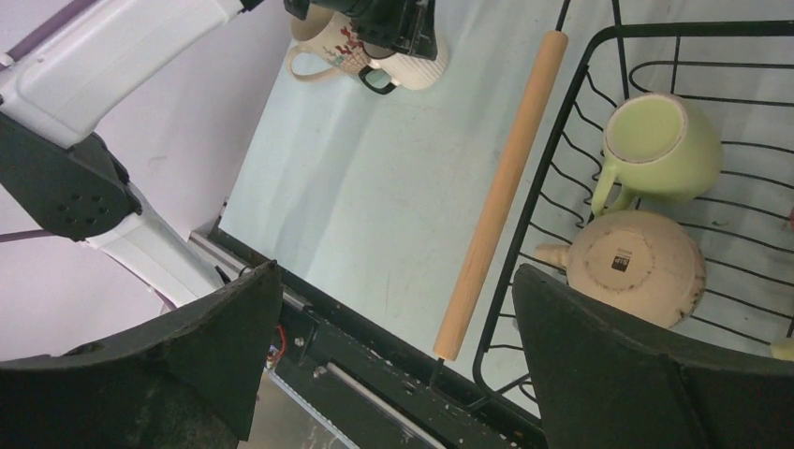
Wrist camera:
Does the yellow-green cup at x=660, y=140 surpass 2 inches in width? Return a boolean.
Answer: True
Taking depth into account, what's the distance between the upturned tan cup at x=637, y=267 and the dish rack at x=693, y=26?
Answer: 6.9 inches
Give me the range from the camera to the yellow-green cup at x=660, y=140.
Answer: 11.7 inches
